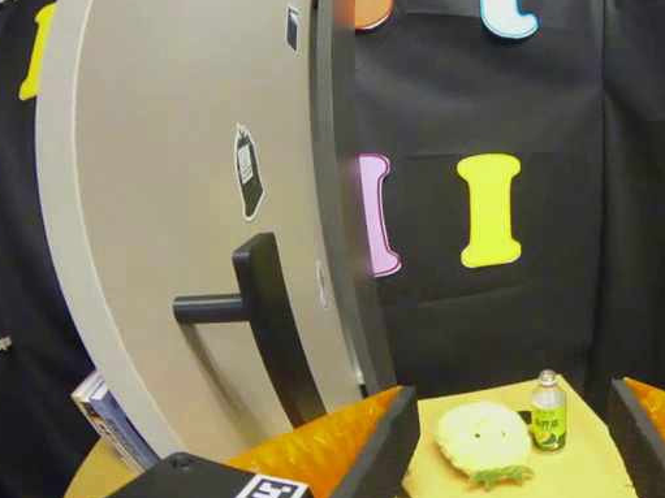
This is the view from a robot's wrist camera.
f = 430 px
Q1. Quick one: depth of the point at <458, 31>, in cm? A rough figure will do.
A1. The camera is 91 centimeters from the point at <458, 31>.

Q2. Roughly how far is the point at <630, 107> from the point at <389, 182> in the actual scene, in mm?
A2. The distance is about 692 millimeters.

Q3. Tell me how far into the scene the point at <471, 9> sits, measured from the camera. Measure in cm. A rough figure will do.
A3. Somewhere near 89 centimeters.

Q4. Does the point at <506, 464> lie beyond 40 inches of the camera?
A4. No.

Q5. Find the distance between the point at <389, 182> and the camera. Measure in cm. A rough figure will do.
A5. Its depth is about 103 centimeters.

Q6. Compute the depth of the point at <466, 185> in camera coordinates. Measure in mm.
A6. The point at <466, 185> sits about 1023 millimeters away.

